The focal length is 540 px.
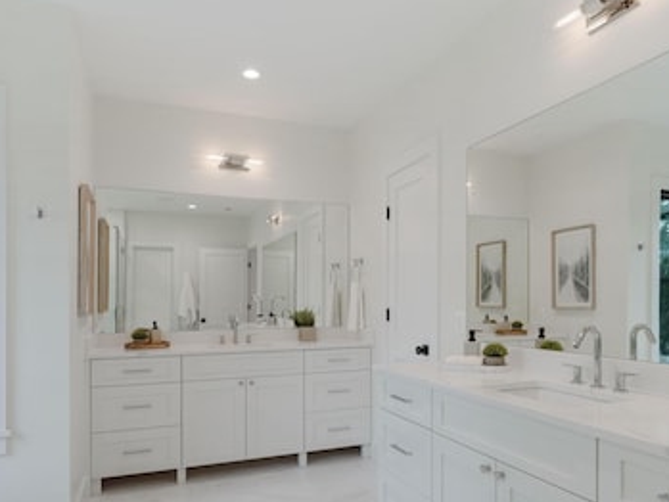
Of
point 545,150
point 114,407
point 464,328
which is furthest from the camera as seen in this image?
point 114,407

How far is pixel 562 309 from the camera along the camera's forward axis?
2271mm

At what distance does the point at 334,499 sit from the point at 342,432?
856 millimetres

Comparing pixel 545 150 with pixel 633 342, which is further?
pixel 545 150

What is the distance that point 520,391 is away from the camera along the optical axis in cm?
215

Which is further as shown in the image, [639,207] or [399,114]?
[399,114]

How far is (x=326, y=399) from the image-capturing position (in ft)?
13.3

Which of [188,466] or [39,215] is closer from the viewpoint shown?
[39,215]

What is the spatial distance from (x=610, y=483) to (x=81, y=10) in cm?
325

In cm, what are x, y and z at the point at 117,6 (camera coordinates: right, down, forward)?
(-107, -122, 303)

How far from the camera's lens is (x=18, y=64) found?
2.96 meters

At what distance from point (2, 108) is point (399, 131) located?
7.39ft

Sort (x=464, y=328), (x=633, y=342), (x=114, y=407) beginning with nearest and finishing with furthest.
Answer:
1. (x=633, y=342)
2. (x=464, y=328)
3. (x=114, y=407)

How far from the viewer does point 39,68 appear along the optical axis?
2.99 m

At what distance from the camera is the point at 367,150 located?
14.3ft

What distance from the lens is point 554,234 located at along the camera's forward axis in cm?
230

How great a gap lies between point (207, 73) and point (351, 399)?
2509mm

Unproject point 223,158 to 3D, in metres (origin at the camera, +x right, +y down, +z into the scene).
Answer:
(-0.83, -0.69, 4.40)

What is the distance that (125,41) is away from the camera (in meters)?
3.37

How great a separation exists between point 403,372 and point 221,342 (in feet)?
7.26

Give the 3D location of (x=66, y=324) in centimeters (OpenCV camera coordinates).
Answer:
(-134, 39, 286)

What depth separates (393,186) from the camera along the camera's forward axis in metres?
3.85

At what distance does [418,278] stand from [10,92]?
238cm
